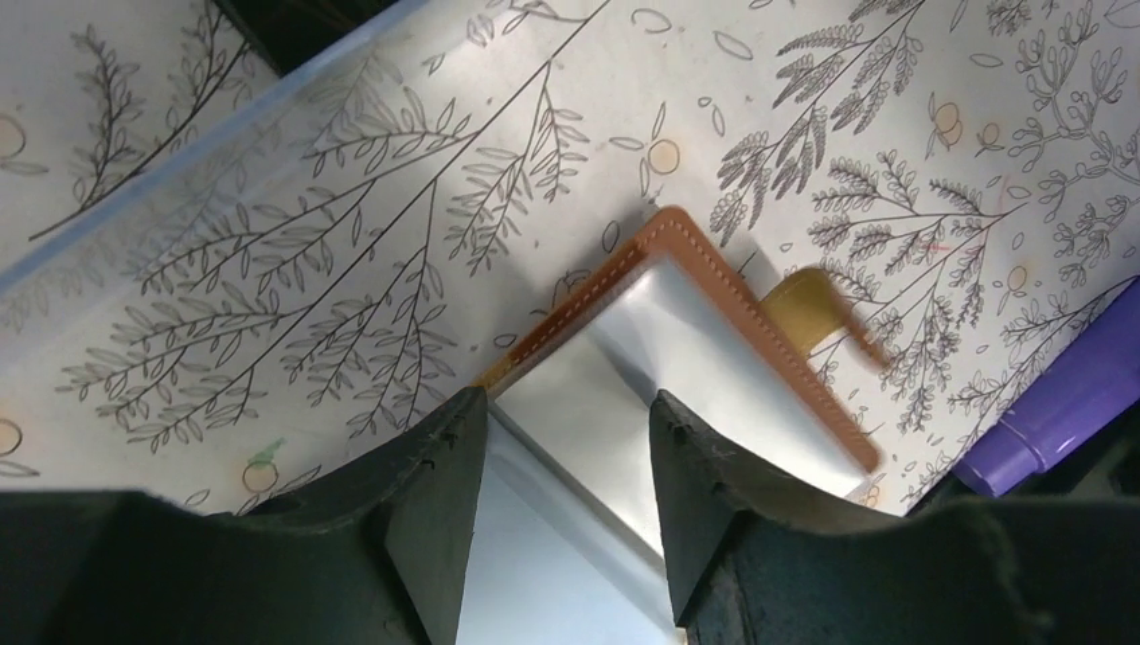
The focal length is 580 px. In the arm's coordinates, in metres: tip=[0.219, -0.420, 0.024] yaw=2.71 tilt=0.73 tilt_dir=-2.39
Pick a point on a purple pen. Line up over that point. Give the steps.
Purple pen: pixel (1086, 389)
Spot straight below the gripper: (557, 394)
Gap right in the image ≈ 0.210 m
Gap up in the image ≈ -0.018 m
Image right, in the arm's axes = (cos(yaw), sin(yaw)) = (cos(2.71), sin(2.71)) = (-0.908, 0.418)
Image up, in the arm's axes = (-sin(yaw), cos(yaw)) = (-0.418, -0.908)
Move = gap right × image right + gap up × image up = 0.210 × (-0.908, 0.418) + (-0.018) × (-0.418, -0.908) = (-0.183, 0.104) m
New position = tip + move = (0.219, -0.420) + (-0.183, 0.104) = (0.036, -0.316) m
Distance to move = √((-0.183)² + 0.104²) = 0.210 m
Already lined up (within 0.02 m)? 0.210 ≥ 0.02, so no
